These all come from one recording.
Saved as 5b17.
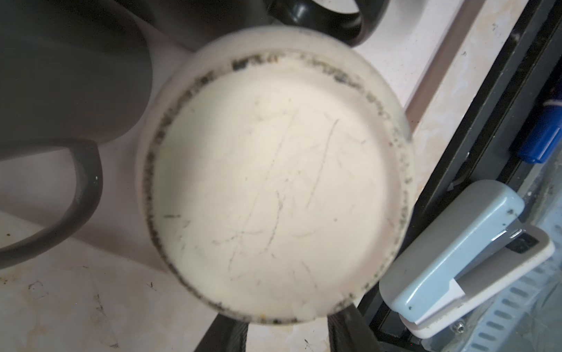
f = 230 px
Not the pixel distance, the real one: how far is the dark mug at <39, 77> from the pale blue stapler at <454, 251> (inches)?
Around 8.3 inches.

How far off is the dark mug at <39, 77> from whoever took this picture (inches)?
I'd estimate 2.9 inches.

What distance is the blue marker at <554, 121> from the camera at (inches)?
The depth is 5.6 inches.

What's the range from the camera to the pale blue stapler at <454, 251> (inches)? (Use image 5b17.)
About 5.7 inches from the camera.

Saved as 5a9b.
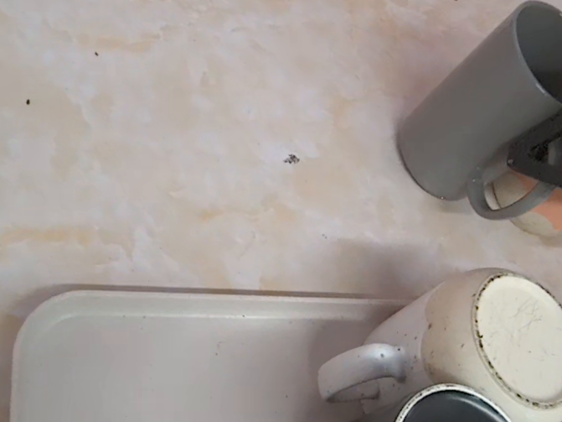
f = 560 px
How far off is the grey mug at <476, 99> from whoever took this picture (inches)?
Maybe 15.6 inches.

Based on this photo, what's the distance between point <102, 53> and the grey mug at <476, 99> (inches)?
roughly 9.9 inches

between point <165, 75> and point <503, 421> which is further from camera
That would be point <165, 75>.

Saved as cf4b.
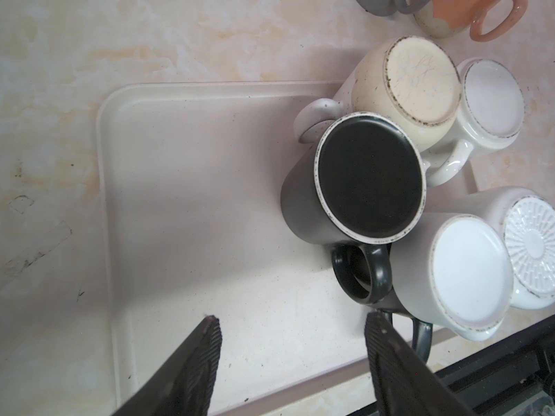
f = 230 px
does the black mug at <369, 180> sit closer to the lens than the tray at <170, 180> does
yes

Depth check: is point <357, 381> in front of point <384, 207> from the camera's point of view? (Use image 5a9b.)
yes

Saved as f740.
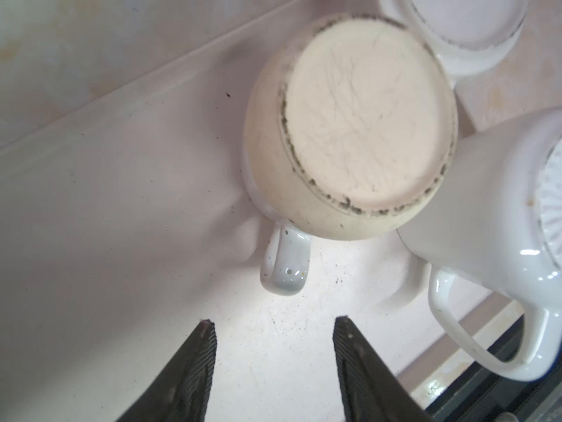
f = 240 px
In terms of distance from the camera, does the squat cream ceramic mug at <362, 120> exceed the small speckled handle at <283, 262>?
no

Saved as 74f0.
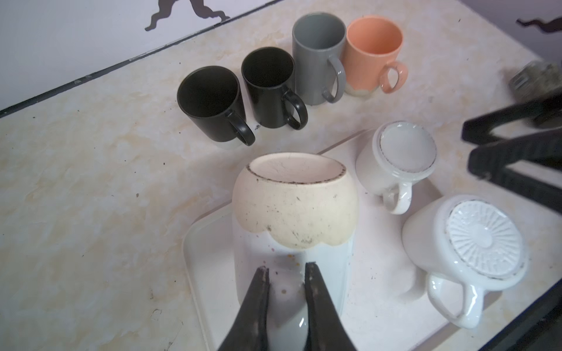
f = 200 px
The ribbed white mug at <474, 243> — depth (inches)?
8.0 inches.

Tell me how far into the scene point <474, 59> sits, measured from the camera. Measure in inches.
It's roughly 15.9 inches from the lens.

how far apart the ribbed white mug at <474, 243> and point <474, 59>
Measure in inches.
It's about 15.7 inches.

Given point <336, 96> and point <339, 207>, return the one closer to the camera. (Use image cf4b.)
Should be point <339, 207>.

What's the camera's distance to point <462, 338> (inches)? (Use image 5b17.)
Roughly 7.6 inches.

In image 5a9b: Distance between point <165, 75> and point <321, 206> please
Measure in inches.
roughly 5.5 inches

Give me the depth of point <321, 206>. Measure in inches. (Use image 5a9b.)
15.9 inches, roughly.

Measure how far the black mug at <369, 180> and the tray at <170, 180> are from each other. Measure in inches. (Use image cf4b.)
About 6.5 inches, straight-line.

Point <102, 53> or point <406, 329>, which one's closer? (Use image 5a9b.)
It looks like point <406, 329> is nearer.

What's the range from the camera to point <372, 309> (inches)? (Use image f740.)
Approximately 7.3 inches.

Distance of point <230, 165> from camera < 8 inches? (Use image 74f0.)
no

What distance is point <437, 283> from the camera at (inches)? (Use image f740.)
6.9 inches.

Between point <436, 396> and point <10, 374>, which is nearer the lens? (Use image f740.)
I'd say point <10, 374>.

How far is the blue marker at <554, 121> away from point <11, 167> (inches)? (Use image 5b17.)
About 13.4 inches.

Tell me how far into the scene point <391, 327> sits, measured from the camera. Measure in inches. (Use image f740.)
That's 7.5 inches.

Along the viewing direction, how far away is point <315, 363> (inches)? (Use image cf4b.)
The camera is 8.5 inches from point <315, 363>.

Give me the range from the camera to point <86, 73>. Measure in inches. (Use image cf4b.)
Roughly 8.2 inches from the viewpoint.

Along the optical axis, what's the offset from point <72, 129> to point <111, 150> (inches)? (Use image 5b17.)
Roughly 2.0 inches farther from the camera.

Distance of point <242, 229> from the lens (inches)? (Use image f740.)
I'd estimate 6.6 inches.

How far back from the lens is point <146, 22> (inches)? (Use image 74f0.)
Close to 17.5 inches.

